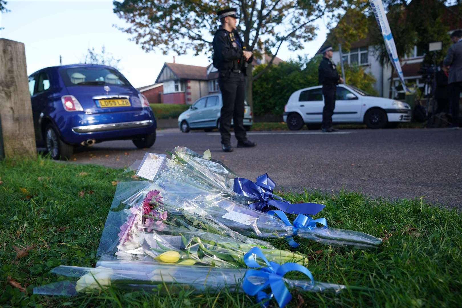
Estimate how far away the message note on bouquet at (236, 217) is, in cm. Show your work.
Edge pixels: (225, 213), (254, 222)
Real span ~ 16.5 cm
Apparent span = sqrt((254 - 225)**2 + (222 - 213)**2) = 30 px
Focal length ~ 350 px
Depth = focal length * real span / apparent span = 350 * 16.5 / 30 = 192.5 cm
